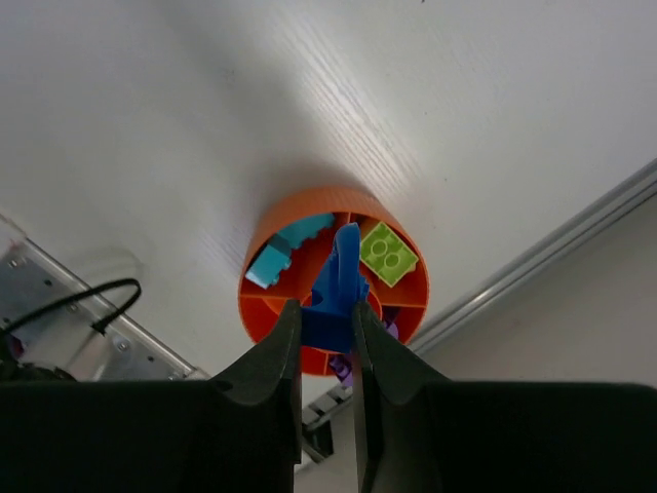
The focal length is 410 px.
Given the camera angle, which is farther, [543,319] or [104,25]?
[543,319]

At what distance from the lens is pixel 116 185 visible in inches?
13.65

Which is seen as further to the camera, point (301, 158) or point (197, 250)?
point (197, 250)

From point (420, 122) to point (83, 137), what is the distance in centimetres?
28.4

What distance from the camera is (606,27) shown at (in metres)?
0.34

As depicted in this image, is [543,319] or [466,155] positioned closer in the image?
[466,155]

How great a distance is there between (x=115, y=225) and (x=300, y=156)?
0.583ft

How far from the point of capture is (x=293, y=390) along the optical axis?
74 millimetres

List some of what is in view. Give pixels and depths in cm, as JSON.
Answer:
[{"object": "blue lego", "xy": [338, 294], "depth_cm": 14.8}, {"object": "round orange bowl", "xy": [266, 231], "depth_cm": 29.4}, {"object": "metal rail", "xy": [554, 247], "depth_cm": 42.6}, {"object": "yellow-green lego", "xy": [386, 253], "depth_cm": 30.4}]

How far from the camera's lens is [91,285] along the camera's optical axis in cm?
38.1

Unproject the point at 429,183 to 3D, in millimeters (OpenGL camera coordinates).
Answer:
(88, 64, -379)

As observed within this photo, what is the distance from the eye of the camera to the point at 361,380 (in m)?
0.08

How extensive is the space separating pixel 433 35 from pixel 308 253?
20.5cm

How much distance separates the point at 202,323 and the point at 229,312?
0.098 ft

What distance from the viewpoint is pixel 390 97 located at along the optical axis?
1.128 ft

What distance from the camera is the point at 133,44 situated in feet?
1.01

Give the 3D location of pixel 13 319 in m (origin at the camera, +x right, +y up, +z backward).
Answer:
(-0.289, -0.061, -0.358)

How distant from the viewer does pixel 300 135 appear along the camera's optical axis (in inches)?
13.69
